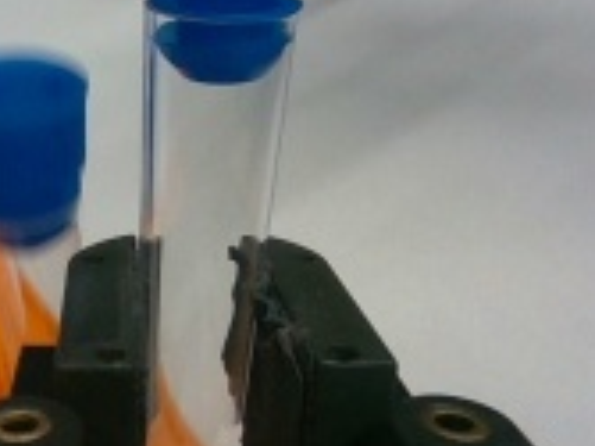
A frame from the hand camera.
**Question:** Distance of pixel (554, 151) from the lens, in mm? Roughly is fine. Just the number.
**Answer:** 317

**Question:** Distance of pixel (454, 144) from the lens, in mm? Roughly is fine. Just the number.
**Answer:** 312

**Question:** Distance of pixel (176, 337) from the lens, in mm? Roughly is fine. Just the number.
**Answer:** 74

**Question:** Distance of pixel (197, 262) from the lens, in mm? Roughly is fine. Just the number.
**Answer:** 70

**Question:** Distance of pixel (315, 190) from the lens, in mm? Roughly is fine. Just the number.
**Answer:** 278

